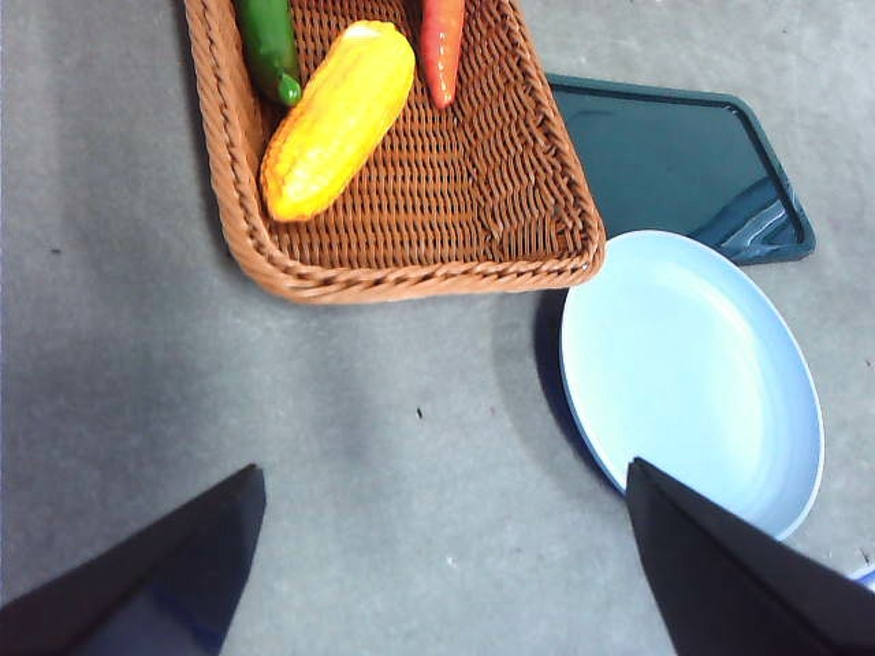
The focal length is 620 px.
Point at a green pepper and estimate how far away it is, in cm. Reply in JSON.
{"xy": [278, 30], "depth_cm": 33.7}
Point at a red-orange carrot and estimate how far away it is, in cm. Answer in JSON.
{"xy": [439, 30], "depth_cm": 38.3}
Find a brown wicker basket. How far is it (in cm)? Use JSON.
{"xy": [469, 201], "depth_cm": 38.5}
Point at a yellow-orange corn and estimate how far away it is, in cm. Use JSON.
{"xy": [353, 99], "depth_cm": 31.0}
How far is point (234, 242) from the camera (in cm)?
25.1
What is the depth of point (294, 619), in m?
0.264
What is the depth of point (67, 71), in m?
0.321
